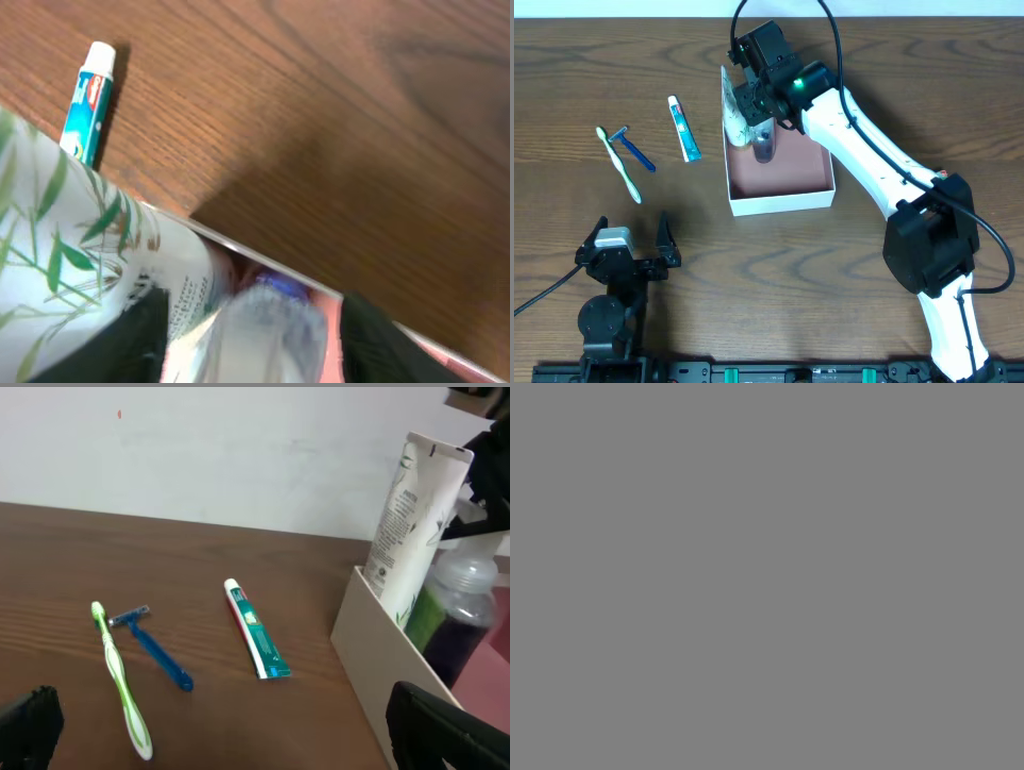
1. How far does the TCP still need to travel forward to reach the level of the bottle near 457,599, in millimetres? Answer in JSON.
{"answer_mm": 164}
2. what sideways move puts the gripper in line with the bottle near 457,599, in millimetres? Answer in JSON. Use signs: + is left.
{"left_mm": -190}
3. how far should the hand go to the side and up or down to be in front of the white leaf-printed tube near 416,504
(Unit: millimetres) Answer in JSON. Positive means left and down.
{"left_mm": -150, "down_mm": -9}
4. what's the forward distance to the white leaf-printed tube near 416,504 from the fingertips along the approach axis
(Unit: millimetres) Answer in JSON.
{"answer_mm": 185}
